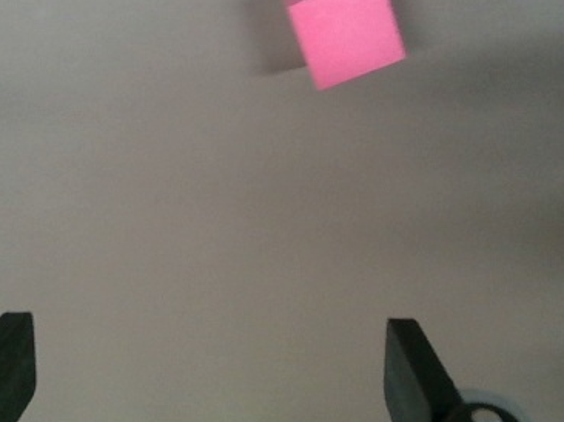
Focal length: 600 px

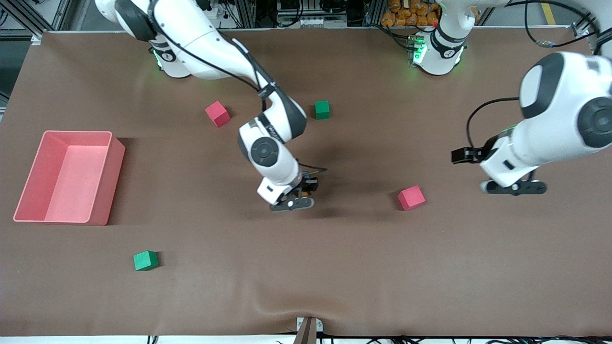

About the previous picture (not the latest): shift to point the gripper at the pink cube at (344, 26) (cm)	7 right and 10 up
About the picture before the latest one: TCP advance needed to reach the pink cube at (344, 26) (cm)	22
